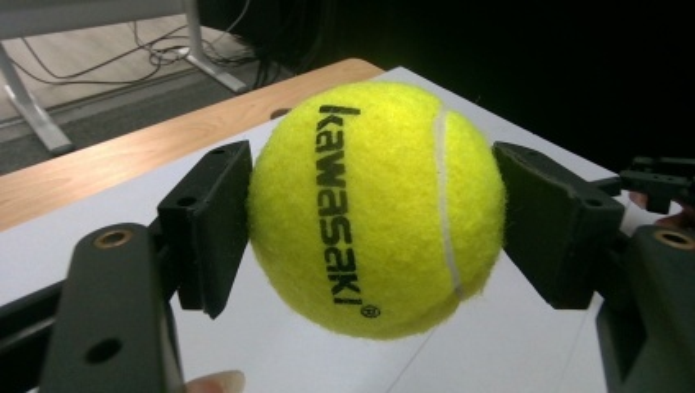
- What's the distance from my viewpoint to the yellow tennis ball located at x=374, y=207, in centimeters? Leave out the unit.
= 6.2
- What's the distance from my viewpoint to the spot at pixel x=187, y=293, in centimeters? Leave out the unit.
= 7.7
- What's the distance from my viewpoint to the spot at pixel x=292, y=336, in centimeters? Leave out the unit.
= 26.0
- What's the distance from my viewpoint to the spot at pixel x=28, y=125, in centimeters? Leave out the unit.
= 138.3
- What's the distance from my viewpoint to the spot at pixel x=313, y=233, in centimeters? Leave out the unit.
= 6.5
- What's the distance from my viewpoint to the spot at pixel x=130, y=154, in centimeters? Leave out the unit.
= 40.5
